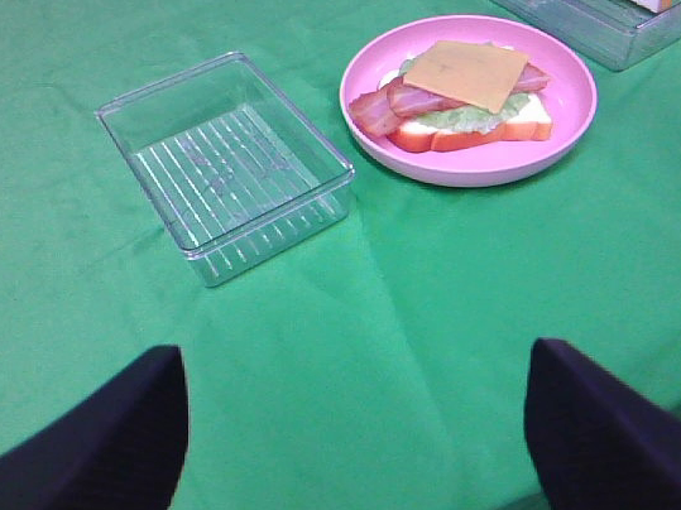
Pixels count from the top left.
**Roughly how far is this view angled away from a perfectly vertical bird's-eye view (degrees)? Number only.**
38

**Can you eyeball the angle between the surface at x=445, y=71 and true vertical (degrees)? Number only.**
85

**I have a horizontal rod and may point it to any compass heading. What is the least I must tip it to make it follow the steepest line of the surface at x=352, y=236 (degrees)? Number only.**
0

